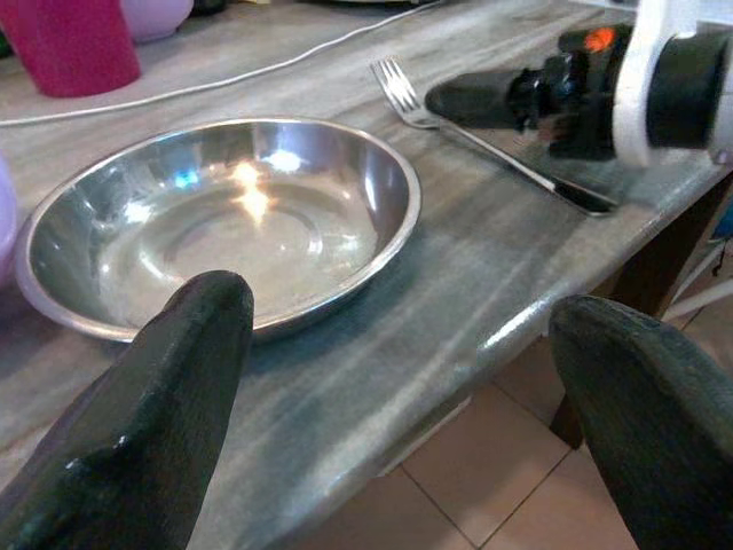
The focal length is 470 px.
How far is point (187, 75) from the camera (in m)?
0.41
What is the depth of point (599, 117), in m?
0.20
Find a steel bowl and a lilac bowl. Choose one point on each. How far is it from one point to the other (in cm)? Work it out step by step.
Steel bowl: pixel (304, 206), depth: about 23.3 cm
Lilac bowl: pixel (154, 20), depth: about 47.3 cm
Offset in the image plane: about 29.3 cm
Depth offset = 47.3 - 23.3 = 24.0 cm
Straight-line distance = sqrt(offset in the image plane^2 + depth offset^2) = sqrt(29.3^2 + 24.0^2) = 37.9 cm
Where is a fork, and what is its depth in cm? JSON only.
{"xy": [401, 94], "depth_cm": 34.9}
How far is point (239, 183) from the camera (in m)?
0.24
